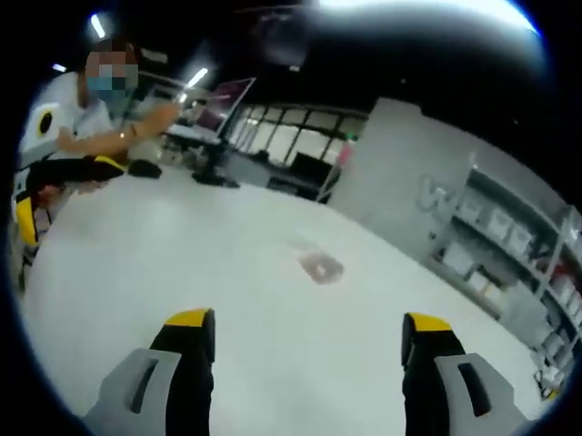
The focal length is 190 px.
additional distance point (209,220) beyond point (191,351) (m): 0.30
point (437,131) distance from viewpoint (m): 2.05
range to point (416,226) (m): 2.20
